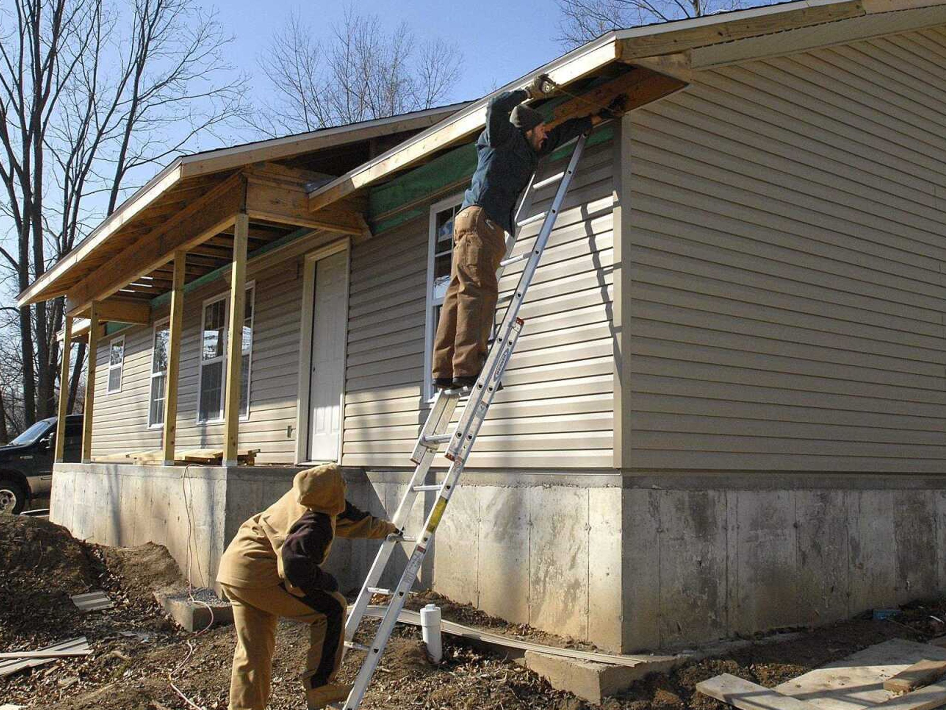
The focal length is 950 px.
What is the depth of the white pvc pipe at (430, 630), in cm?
637.9
